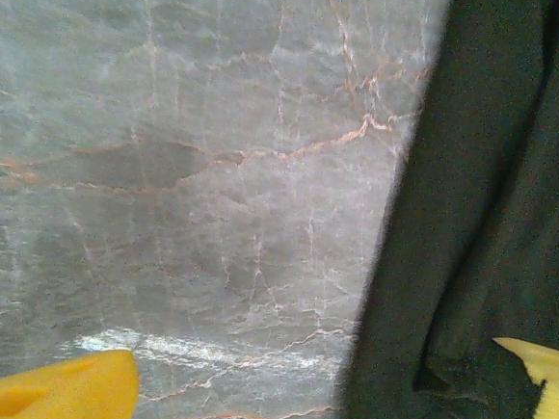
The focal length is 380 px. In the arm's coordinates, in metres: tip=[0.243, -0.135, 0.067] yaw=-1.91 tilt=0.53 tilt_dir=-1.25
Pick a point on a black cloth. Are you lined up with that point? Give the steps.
Black cloth: at (497, 247)
Going straight down, the gripper lands at: (246, 291)
Error right in the image ≈ 0.120 m
Error up in the image ≈ 0.007 m
Image right, in the arm's axes = (cos(yaw), sin(yaw)) = (cos(-1.91), sin(-1.91)) = (-0.333, -0.943)
Image up, in the arm's axes = (-sin(yaw), cos(yaw)) = (0.943, -0.333)
Move = error right * image right + error up * image up = 0.120 * (-0.333, -0.943) + 0.007 * (0.943, -0.333) = (-0.033, -0.115) m
Target = tip + move = (0.243, -0.135) + (-0.033, -0.115) = (0.210, -0.250) m
Length of the move = sqrt((-0.033)^2 + (-0.115)^2) = 0.120 m
Lined up (within 0.02 m)? 0.120 >= 0.02, so no
